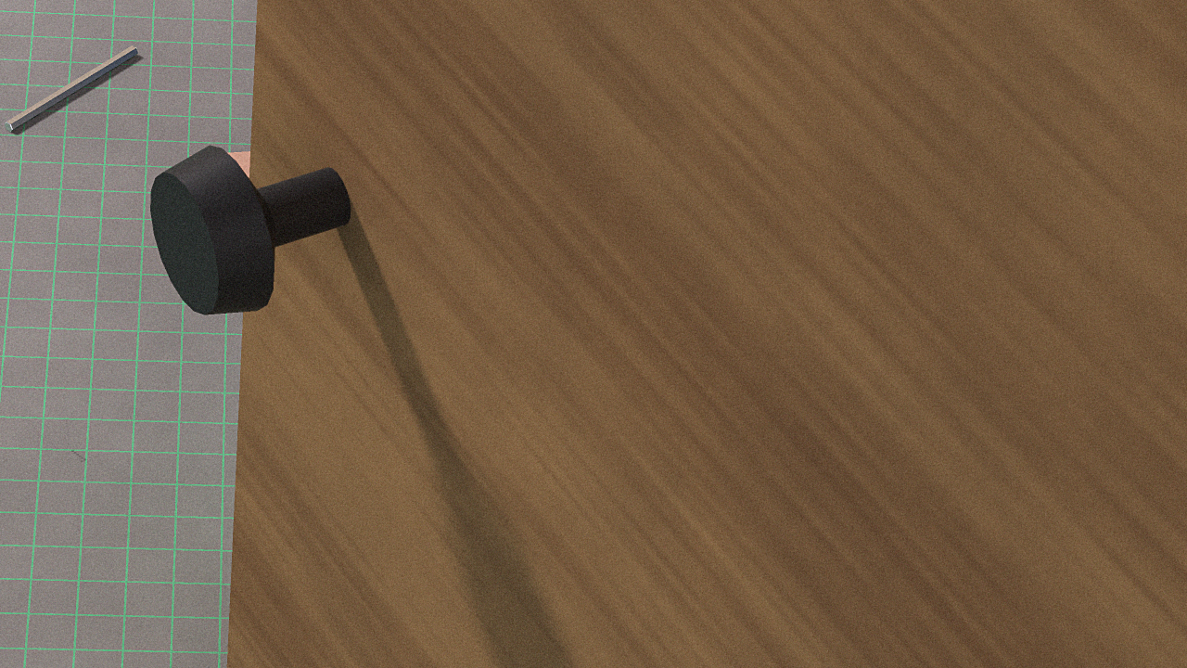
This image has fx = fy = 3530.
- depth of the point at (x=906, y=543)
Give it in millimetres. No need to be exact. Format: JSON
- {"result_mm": 459}
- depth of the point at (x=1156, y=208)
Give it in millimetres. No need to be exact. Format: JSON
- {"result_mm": 392}
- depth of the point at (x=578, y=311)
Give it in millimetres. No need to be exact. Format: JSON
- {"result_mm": 519}
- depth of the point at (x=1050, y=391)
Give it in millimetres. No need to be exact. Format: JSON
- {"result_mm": 421}
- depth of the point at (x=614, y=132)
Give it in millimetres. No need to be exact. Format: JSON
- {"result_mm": 494}
